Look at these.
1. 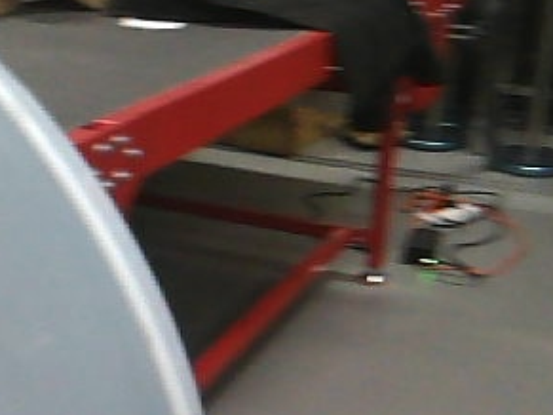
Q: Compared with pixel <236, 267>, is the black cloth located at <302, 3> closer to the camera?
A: Yes.
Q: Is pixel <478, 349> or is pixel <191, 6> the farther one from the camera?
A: Pixel <478, 349>.
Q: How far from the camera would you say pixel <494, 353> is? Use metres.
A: 2.29 m.
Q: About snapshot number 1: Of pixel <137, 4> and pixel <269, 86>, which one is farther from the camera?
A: Pixel <137, 4>.
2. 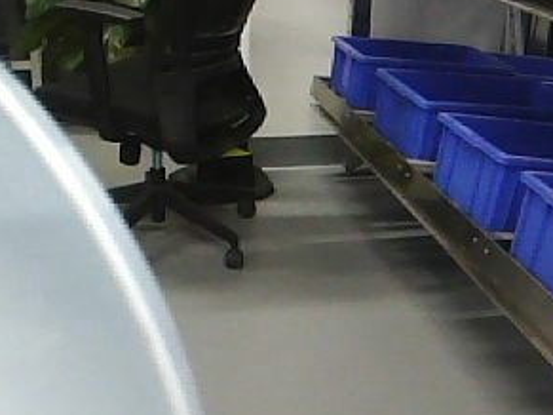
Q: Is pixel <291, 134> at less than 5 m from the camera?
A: Yes.
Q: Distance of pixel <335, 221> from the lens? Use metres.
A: 2.92 m.
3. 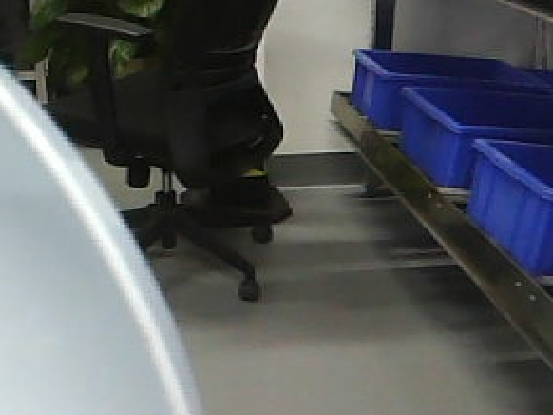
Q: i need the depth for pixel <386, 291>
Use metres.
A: 2.49 m.
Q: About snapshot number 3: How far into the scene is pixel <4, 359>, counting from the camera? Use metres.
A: 0.13 m.
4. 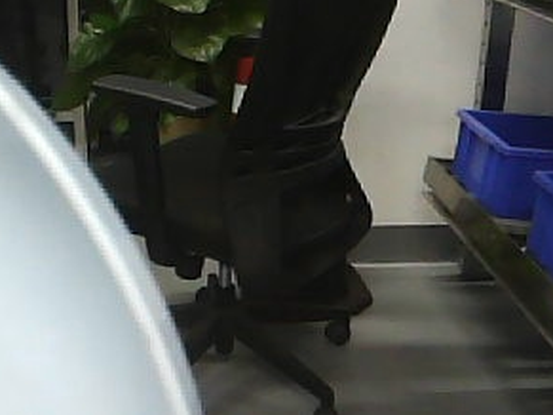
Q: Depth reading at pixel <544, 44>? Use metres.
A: 2.51 m.
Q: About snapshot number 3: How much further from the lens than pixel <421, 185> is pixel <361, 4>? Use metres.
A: 0.71 m.
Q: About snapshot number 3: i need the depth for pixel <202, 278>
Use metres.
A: 2.52 m.
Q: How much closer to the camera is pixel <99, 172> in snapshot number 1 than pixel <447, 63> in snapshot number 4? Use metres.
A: 1.32 m.
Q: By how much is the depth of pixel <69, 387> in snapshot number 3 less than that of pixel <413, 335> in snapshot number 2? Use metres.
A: 2.16 m.
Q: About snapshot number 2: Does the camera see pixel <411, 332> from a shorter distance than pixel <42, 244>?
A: No.
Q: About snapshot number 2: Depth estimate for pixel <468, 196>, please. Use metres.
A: 2.06 m.
